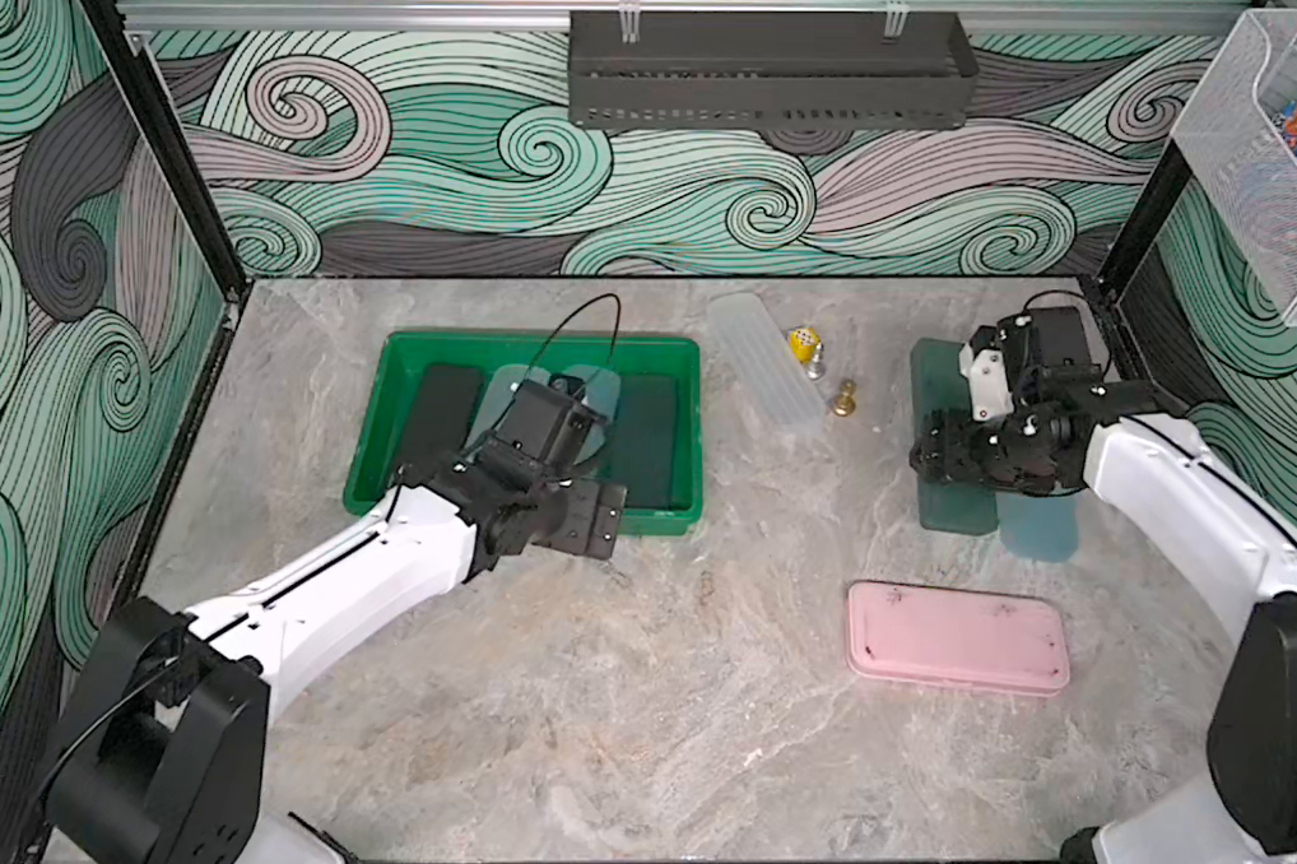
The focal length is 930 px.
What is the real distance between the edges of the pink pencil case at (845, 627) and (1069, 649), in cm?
21.2
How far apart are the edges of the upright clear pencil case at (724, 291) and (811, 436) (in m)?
0.235
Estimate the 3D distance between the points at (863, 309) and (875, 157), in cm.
19.7
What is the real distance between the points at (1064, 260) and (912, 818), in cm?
77.5
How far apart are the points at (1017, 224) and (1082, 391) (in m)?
0.632
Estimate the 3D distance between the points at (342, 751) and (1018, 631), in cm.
65.0
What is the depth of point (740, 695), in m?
0.882
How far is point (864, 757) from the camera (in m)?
0.849
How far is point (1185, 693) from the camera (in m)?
0.886
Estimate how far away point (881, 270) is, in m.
1.268
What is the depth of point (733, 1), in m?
0.968
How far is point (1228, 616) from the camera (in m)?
0.508
